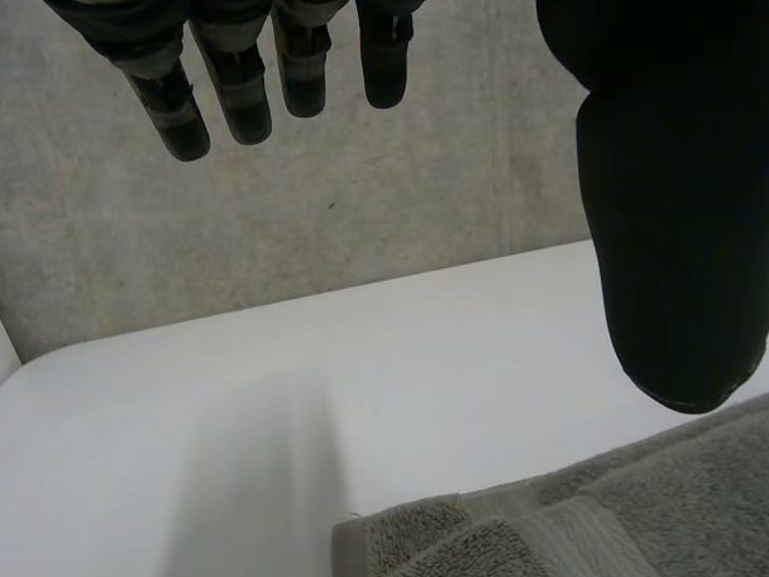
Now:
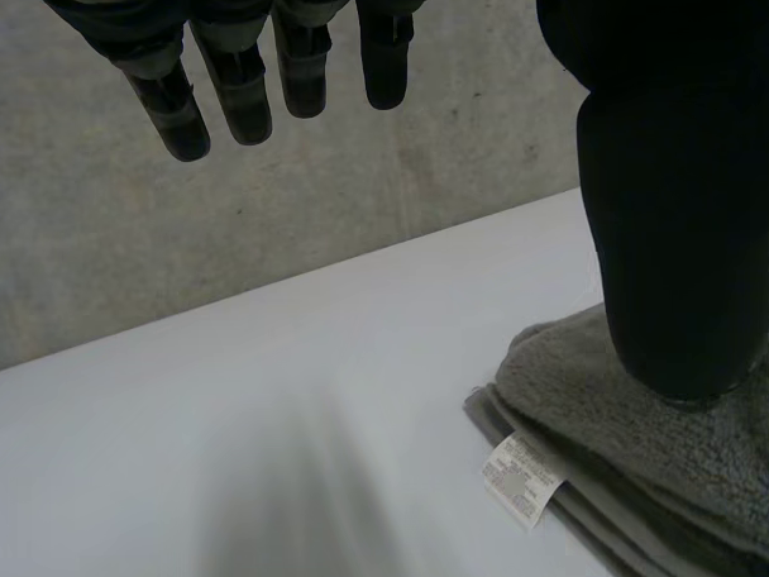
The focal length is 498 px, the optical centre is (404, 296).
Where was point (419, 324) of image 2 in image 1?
[537, 352]
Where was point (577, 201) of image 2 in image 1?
hidden
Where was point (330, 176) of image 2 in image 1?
[433, 177]
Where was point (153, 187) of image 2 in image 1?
[249, 170]
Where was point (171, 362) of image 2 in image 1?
[249, 359]
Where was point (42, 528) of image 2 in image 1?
[103, 540]
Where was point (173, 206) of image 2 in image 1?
[267, 192]
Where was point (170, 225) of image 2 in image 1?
[260, 212]
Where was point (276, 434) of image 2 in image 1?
[376, 465]
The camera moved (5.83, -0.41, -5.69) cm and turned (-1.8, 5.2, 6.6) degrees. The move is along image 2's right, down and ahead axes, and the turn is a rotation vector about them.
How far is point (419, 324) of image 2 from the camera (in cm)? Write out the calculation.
Same point in image 1: (537, 352)
Lens distortion: small
Without the rotation = (537, 352) rotated by (1.8, -5.2, -6.6) degrees = (494, 323)
Disparity in x = 494 - 419 = 75 px
Pixels from centre = 494 - 404 = 90 px
Depth = (focal length * move right - pixels from centre * move ahead) / disparity = (498 * 5.83 - 90 * (-5.69)) / 75 = (2903.34 - (-512.1)) / 75 = 3415.44 / 75 = 45.5 cm
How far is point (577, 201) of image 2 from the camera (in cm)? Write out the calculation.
Same point in image 1: hidden, so can't triangulate
Estimated depth ~ 70.3 cm
